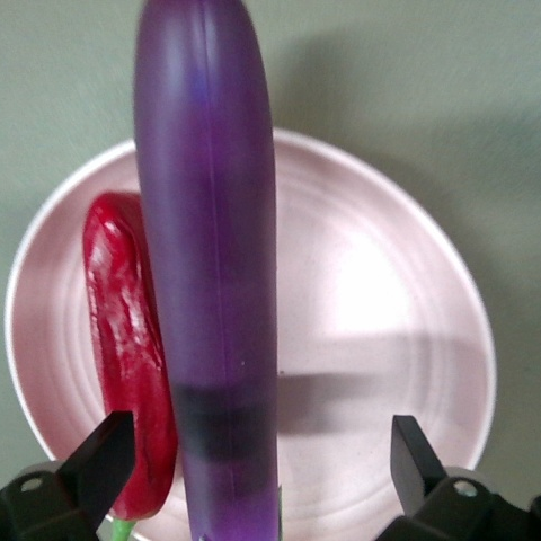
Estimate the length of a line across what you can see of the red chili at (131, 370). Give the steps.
True span ≈ 13.3 cm
Opposite edges: (111, 193), (149, 518)
Span in pixels = √((149 - 111)² + (518 - 193)²) = 327 px
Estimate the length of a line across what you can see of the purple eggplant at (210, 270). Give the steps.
True span ≈ 3.6 cm
Opposite edges: (153, 275), (275, 265)
Span in pixels = √((275 - 153)² + (275 - 265)²) = 122 px
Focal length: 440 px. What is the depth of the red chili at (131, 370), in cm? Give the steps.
Distance from the camera = focal length × true span / span in pixels = 440 × 13.3 / 327 = 17.9 cm
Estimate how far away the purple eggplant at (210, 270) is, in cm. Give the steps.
Distance from the camera = focal length × true span / span in pixels = 440 × 3.6 / 122 = 13.0 cm
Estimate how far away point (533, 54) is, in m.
0.145
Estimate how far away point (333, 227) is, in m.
0.168
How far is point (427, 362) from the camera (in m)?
0.173
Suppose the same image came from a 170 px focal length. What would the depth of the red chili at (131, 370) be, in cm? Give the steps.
Distance from the camera = focal length × true span / span in pixels = 170 × 13.3 / 327 = 6.9 cm
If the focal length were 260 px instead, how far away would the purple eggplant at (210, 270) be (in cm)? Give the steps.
Distance from the camera = focal length × true span / span in pixels = 260 × 3.6 / 122 = 7.7 cm
